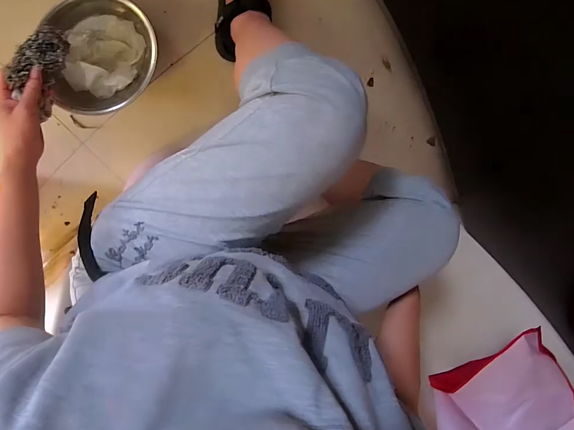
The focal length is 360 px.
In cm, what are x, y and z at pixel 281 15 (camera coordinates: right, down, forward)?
(1.1, -41.0, 66.9)

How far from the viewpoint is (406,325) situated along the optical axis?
488mm

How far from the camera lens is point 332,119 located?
0.314m

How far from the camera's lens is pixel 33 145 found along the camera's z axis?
12.57 inches

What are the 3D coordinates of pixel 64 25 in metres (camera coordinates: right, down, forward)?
(-0.361, -0.344, 0.477)

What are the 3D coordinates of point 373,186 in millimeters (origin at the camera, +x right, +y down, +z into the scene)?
(127, -40, 512)

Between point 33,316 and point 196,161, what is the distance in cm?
23.7

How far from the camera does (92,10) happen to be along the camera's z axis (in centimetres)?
50.9

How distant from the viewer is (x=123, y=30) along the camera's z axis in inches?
21.31

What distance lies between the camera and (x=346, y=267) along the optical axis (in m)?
0.480

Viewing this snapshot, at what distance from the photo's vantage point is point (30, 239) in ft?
1.026

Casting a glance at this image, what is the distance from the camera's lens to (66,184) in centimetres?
67.7

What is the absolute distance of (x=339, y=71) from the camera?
330mm

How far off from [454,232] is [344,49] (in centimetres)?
47.5
